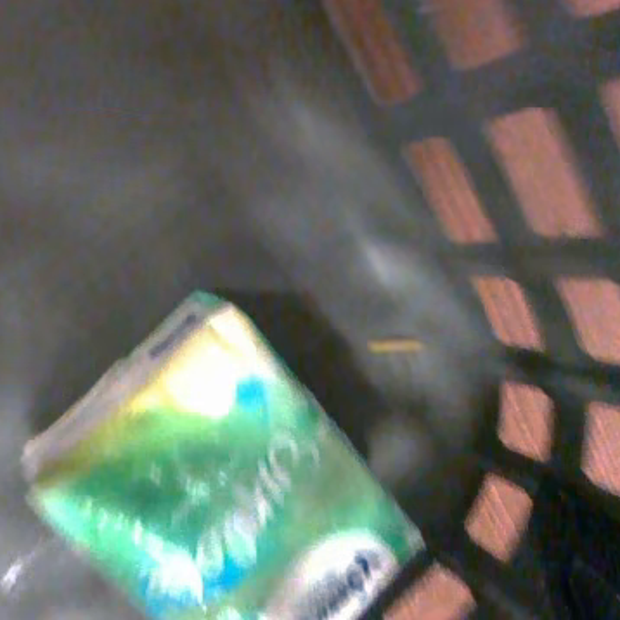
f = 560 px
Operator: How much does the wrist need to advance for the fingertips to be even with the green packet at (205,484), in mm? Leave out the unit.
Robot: 6
